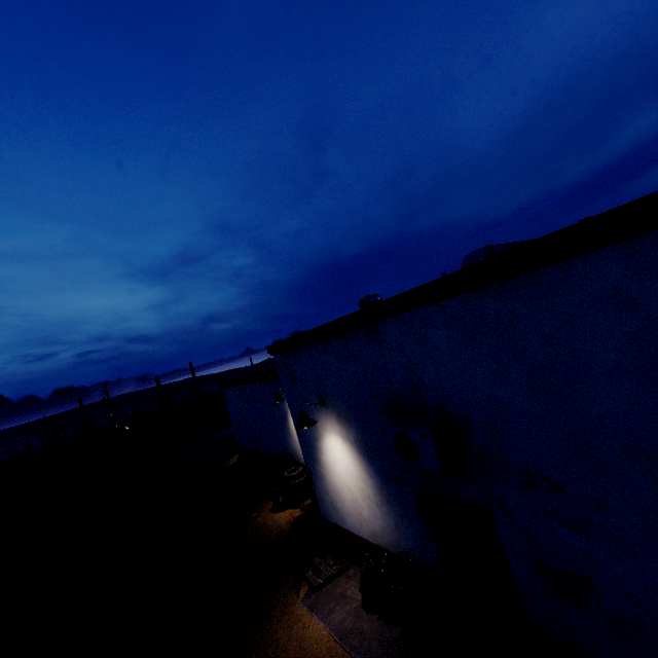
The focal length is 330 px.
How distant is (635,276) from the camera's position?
256cm

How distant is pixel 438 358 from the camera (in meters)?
4.20

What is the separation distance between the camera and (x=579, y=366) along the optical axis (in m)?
2.99

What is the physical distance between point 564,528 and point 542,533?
0.28m

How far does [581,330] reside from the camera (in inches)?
115

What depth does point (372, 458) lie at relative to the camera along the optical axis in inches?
227

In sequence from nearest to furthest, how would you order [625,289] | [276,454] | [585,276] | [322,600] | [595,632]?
1. [625,289]
2. [585,276]
3. [595,632]
4. [322,600]
5. [276,454]

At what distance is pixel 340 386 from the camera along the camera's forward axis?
6.05 meters

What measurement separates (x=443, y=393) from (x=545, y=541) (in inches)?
72.9

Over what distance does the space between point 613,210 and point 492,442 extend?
261 centimetres

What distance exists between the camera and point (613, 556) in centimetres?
310

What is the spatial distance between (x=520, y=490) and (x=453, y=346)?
1750 mm

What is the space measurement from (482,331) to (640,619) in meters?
2.96

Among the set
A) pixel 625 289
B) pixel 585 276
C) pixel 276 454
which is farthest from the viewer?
pixel 276 454

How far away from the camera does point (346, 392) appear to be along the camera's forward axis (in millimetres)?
5941

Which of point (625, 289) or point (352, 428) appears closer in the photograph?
point (625, 289)

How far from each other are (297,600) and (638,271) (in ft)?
25.2

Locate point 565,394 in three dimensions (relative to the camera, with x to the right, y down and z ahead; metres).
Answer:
(2.25, 0.62, 3.12)

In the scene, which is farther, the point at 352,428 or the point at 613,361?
the point at 352,428

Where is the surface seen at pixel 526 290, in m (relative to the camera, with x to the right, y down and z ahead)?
(1.92, -0.37, 3.20)

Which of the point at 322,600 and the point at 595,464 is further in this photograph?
the point at 322,600

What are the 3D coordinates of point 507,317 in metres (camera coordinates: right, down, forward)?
(1.84, -0.12, 3.40)

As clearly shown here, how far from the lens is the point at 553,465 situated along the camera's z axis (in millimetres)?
3354
